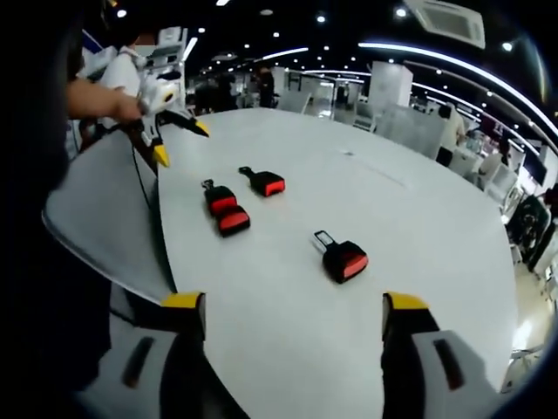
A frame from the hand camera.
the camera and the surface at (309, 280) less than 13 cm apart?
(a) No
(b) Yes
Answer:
a
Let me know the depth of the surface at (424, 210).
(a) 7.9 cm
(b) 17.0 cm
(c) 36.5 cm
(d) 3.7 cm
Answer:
c
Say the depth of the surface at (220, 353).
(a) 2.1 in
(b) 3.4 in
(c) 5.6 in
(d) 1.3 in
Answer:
c
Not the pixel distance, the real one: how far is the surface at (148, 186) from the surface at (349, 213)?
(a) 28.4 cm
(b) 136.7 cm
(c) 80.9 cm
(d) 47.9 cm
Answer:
d
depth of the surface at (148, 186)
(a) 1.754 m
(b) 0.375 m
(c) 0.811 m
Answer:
b
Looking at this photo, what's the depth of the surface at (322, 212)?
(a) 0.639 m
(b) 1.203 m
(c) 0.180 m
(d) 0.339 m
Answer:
d
